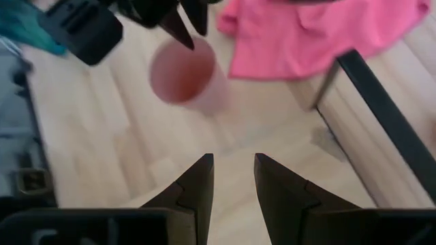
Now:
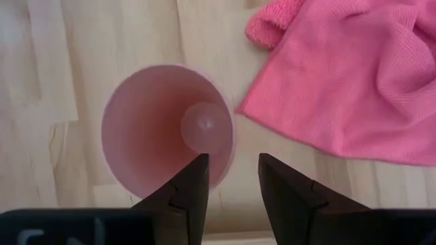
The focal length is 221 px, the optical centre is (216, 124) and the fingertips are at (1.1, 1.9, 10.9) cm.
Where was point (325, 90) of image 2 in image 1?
[277, 41]
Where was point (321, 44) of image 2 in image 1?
[262, 17]
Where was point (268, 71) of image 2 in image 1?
[239, 45]
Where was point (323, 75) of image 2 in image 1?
[271, 33]
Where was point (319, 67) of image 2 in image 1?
[267, 31]
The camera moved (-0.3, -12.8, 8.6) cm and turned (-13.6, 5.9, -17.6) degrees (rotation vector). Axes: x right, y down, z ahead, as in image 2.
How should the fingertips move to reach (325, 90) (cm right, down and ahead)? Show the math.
Match in image 1: (277, 41)
Lens distortion: small
With the camera's turn undone = (277, 41) rotated by (13.6, -5.9, 17.6) degrees = (291, 1)
Parallax in y = 1 - 90 = -89 px
Pixels from centre = 1 - 124 = -123 px
Depth = (focal length · move down - pixels from centre · move ahead) / parallax = (221 · (-12.8) - (-123) · 8.6) / (-89) = (-2828.8 - (-1057.8)) / (-89) = -1771 / (-89) = 19.9 cm
Right of the camera = (x - centre x) · depth / focal length = (325 - 216) · 19.9 / 221 = 9.8 cm
Down from the camera = (y - centre y) · depth / focal length = (90 - 124) · 19.9 / 221 = -3.1 cm
From the fingertips = (right, down, depth) - fingertips = (9.8, -3.1, 19.9) - (1.1, 1.9, 10.9) = (8.7, -5.0, 9.0) cm
Is that point where the fingertips would close? no
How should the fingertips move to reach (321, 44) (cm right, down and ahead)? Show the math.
Match in image 1: (262, 17)
Lens distortion: small
With the camera's turn undone = (262, 17) rotated by (13.6, -5.9, 17.6) degrees = (286, -34)
Parallax in y = -34 - 44 = -78 px
Pixels from centre = -34 - 124 = -158 px
Depth = (focal length · move down - pixels from centre · move ahead) / parallax = (221 · (-12.8) - (-158) · 8.6) / (-78) = (-2828.8 - (-1358.8)) / (-78) = -1470 / (-78) = 18.8 cm
Right of the camera = (x - centre x) · depth / focal length = (321 - 216) · 18.8 / 221 = 8.9 cm
Down from the camera = (y - centre y) · depth / focal length = (44 - 124) · 18.8 / 221 = -6.8 cm
From the fingertips = (right, down, depth) - fingertips = (8.9, -6.8, 18.8) - (1.1, 1.9, 10.9) = (7.8, -8.7, 7.9) cm
Is that point where the fingertips would close? no
